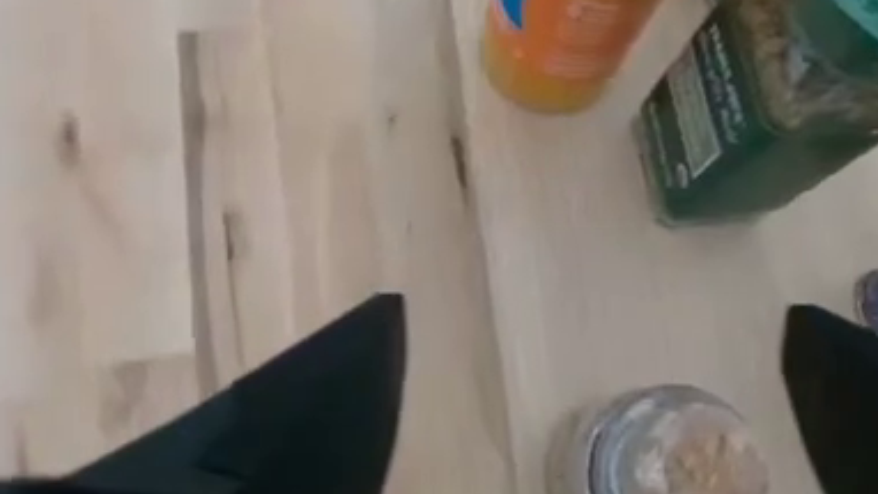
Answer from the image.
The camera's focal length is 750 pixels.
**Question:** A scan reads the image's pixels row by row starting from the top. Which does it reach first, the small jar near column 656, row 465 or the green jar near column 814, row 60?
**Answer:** the green jar

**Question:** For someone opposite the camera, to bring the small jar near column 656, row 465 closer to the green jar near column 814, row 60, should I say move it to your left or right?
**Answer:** left

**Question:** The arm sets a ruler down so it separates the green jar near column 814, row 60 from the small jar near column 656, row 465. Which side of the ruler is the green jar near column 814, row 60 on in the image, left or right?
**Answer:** right

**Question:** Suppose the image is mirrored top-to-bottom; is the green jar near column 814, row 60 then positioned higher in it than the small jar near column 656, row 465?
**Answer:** no

